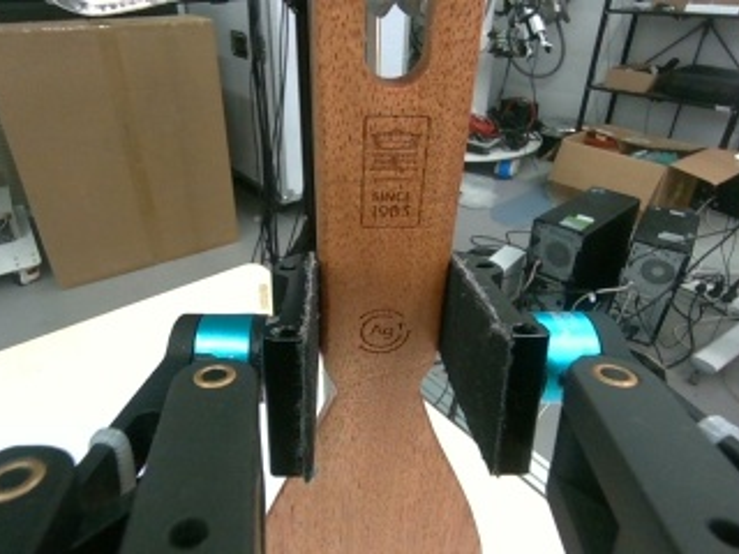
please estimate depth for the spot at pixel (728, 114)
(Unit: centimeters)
That's 245.7 cm.

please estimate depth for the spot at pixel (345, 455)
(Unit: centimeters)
That's 11.0 cm.

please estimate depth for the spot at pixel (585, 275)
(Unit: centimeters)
That's 159.6 cm.

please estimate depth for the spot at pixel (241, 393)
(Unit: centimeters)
That's 6.4 cm.

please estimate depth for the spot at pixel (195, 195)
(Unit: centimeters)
That's 196.4 cm.

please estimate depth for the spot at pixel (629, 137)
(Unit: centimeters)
That's 252.3 cm.

